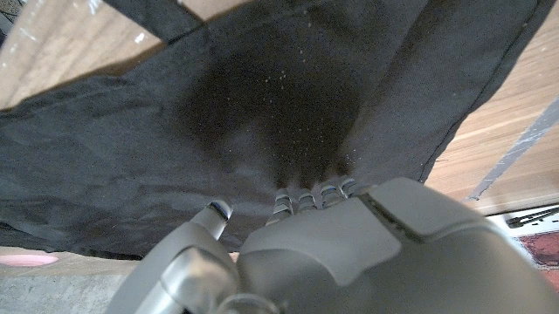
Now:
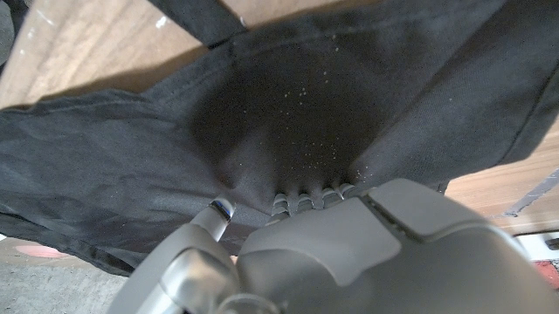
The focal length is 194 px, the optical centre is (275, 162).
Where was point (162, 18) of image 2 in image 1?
[141, 34]
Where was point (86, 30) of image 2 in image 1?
[68, 45]
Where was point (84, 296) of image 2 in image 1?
[69, 305]
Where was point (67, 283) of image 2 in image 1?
[50, 292]
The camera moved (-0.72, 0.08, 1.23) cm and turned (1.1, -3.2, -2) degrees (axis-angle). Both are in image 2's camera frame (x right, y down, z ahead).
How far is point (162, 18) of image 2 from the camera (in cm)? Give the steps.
Same point in image 1: (141, 34)
Lens distortion: small, but non-square pixels can throw off triangulation
Depth: about 7.9 cm
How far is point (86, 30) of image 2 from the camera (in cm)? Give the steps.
Same point in image 1: (68, 45)
Lens distortion: small, but non-square pixels can throw off triangulation
Depth: about 8.2 cm
